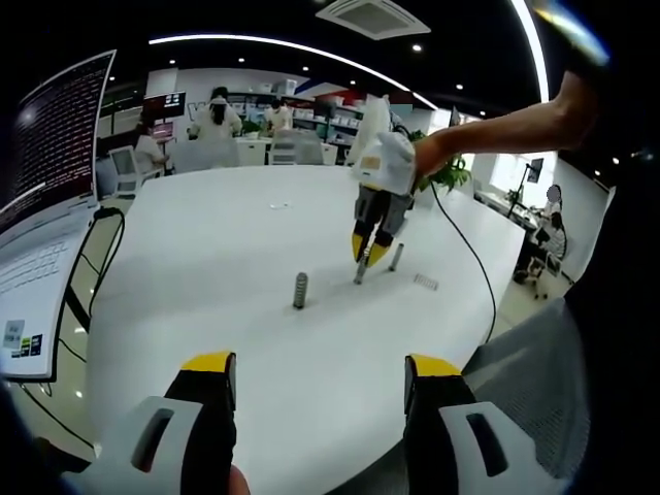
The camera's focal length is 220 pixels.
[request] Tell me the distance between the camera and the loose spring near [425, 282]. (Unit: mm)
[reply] 409
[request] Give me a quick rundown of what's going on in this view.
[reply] It's an office-like room with a white table holding some small metal springs or pin-like parts. Someone's arm reaches in from the right with a white and black gripper, its yellow tips down at one of the parts. An open laptop is on the left, and people, shelves and chairs are in the background.
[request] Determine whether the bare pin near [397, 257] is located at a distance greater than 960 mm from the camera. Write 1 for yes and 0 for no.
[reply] 0
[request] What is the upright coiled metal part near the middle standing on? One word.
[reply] Table
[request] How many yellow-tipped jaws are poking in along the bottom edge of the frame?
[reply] There are two.
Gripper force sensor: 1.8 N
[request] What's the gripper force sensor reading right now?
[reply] The gripper force sensor reads 1.8 N.
